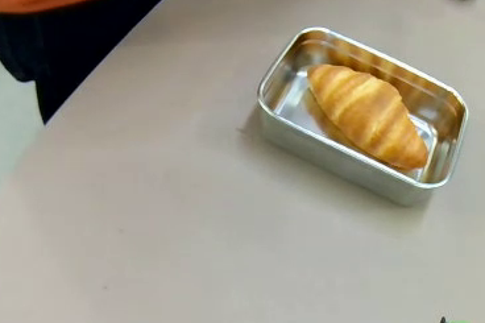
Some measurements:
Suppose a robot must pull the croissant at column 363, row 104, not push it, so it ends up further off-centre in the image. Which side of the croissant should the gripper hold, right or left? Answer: right
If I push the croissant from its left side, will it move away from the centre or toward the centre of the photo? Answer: away from the centre
